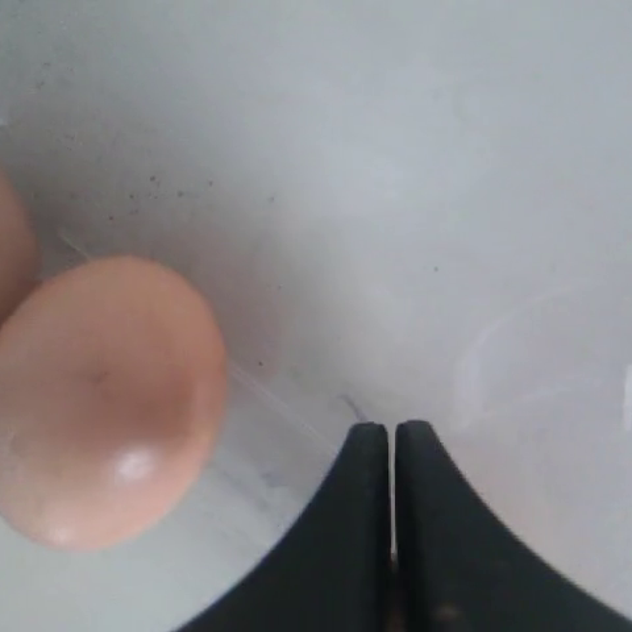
Q1. Current distance from fingertips to the brown egg at [102, 389]?
A1. 2.1 in

